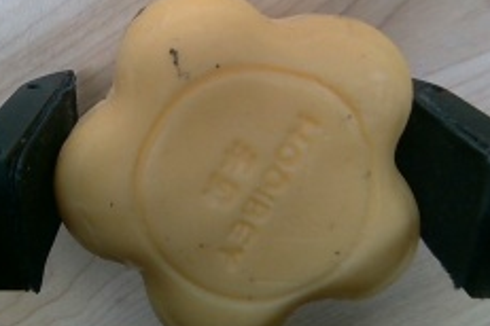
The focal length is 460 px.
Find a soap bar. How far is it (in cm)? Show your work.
Location: (232, 187)
Opposite edges: (58, 169), (395, 169)
Apparent size = 395 - 58 = 337 px
Physical size ≈ 5.0 cm
Distance from the camera = focal length * physical size / apparent size = 460 * 5.0 / 337 = 6.8 cm
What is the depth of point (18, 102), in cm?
7.9
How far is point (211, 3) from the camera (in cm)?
6.4
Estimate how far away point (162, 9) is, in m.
0.065
